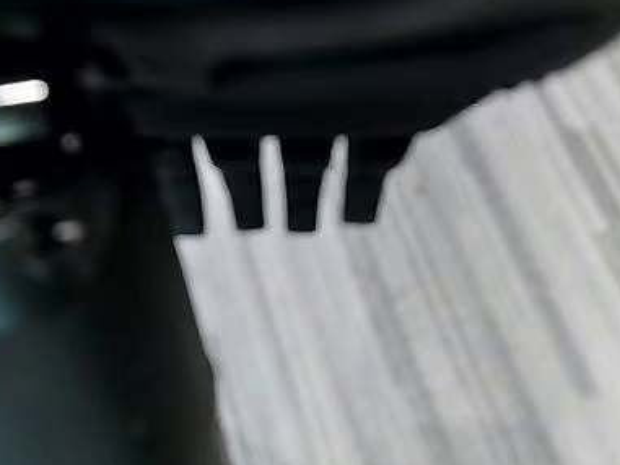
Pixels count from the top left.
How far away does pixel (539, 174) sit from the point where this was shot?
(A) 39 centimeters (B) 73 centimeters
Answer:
(B)
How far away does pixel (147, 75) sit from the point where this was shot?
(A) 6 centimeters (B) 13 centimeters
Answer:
(A)
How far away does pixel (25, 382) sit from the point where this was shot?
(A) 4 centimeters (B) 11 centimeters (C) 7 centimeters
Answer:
(C)
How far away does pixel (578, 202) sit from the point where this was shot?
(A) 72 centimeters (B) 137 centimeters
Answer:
(A)
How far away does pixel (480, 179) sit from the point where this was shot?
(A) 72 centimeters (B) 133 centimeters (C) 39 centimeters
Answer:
(A)
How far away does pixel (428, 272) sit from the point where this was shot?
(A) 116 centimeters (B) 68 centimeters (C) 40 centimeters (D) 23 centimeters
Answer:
(B)
